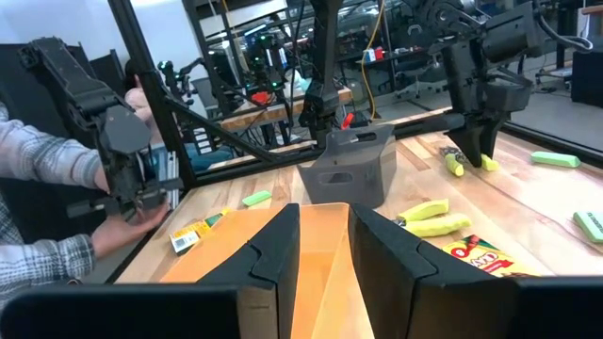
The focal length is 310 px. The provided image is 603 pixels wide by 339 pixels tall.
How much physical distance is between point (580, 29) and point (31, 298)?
4.42m

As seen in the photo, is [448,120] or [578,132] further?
[578,132]

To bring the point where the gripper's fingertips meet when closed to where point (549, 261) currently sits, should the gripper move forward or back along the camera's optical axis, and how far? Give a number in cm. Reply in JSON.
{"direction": "forward", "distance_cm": 19.1}

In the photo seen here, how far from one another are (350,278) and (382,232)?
294 millimetres

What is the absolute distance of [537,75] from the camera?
382.8 centimetres

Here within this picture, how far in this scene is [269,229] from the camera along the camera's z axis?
85mm

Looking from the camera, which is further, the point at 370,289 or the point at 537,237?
the point at 537,237

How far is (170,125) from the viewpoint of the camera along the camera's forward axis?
73.3 centimetres

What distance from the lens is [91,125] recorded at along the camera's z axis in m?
0.39

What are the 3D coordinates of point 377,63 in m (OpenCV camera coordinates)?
(1.110, -1.522, 4.472)

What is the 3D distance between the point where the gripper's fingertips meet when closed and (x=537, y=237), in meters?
0.34

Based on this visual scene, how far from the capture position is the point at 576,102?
9.544ft

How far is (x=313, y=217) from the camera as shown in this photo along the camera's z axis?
1.287 ft

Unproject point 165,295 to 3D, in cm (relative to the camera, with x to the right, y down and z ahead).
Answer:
(-1.5, 1.4, 3.5)

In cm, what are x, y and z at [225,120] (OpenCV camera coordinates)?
(-44.5, -28.8, 183.7)

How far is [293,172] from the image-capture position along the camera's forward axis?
2.356 feet

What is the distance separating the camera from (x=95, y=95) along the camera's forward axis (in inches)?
15.19

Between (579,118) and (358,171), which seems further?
(579,118)

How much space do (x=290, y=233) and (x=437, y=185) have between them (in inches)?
18.41

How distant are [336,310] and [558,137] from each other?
492 millimetres

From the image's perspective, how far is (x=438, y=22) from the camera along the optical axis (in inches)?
18.35

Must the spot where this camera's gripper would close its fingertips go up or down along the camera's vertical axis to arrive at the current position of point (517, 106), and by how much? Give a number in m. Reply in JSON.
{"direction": "up", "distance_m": 0.108}

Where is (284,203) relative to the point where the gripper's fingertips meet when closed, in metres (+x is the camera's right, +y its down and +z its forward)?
(-0.041, 0.047, 0.466)

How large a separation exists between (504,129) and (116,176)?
2.305ft

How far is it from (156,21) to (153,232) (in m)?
2.78

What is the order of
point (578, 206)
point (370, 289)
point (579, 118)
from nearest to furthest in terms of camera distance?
point (370, 289), point (578, 206), point (579, 118)

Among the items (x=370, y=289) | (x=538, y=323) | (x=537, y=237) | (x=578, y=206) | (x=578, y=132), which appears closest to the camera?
(x=538, y=323)
